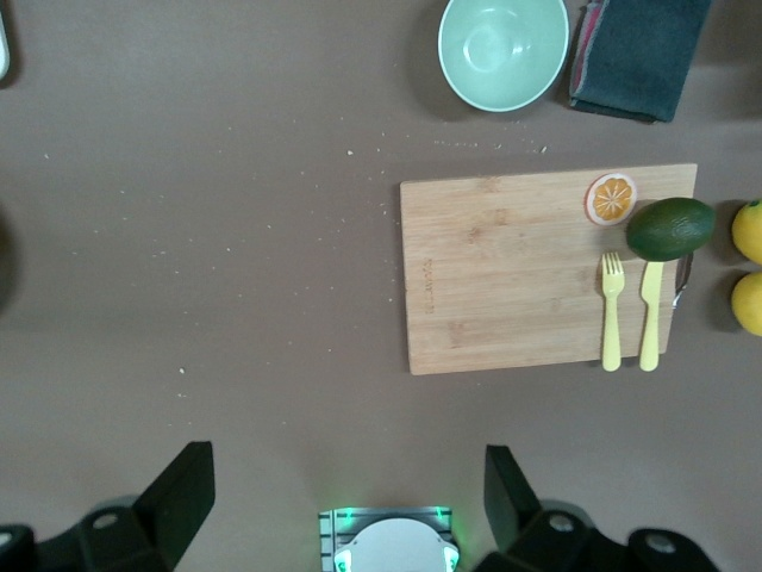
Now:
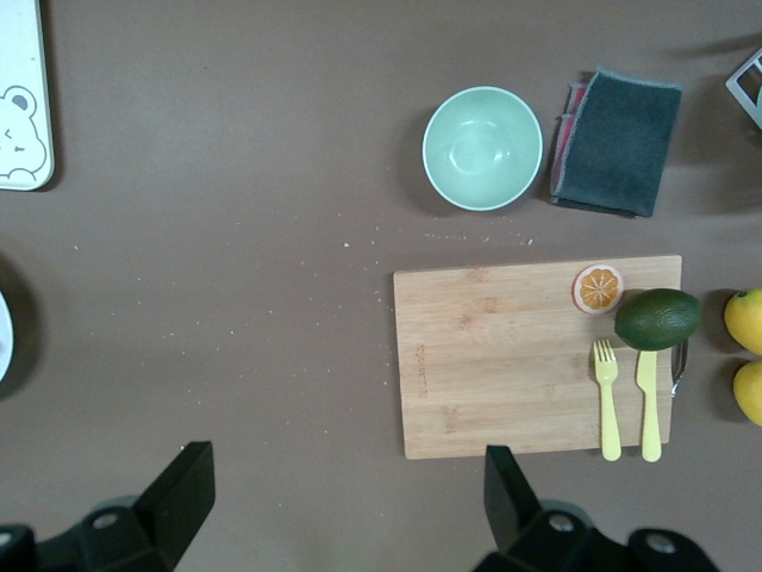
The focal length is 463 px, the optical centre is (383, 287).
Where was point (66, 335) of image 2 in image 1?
[45, 255]
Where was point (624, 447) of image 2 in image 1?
[623, 358]
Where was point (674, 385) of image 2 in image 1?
[676, 297]
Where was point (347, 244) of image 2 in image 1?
[350, 152]
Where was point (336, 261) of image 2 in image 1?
[339, 171]
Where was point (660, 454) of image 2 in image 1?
[656, 364]
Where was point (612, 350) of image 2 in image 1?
[620, 263]
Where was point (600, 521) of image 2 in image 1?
[594, 428]
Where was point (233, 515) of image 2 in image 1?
[237, 434]
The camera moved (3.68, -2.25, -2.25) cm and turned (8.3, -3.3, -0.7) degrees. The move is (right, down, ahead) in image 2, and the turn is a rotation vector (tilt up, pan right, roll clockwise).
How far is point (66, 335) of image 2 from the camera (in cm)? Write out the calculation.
Same point in image 1: (45, 255)
Lens distortion: small
With the camera's turn undone = (45, 255) rotated by (-8.3, 3.3, 0.7) degrees = (84, 318)
Disparity in x = 84 - 66 = 18 px
Pixels from centre = 84 - 383 = -299 px
Depth = (focal length * move right - pixels from centre * move ahead) / disparity = (463 * 3.68 - (-299) * (-2.25)) / 18 = (1703.84 - 672.75) / 18 = 1031.09 / 18 = 57.3 cm
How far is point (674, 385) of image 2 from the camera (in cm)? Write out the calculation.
Same point in image 1: (676, 297)
Lens distortion: small
With the camera's turn undone = (676, 297) rotated by (-8.3, 3.3, 0.7) degrees = (719, 371)
Disparity in x = 719 - 674 = 45 px
Pixels from centre = 719 - 383 = 336 px
Depth = (focal length * move right - pixels from centre * move ahead) / disparity = (463 * 3.68 - 336 * (-2.25)) / 45 = (1703.84 - (-756)) / 45 = 2459.84 / 45 = 54.7 cm
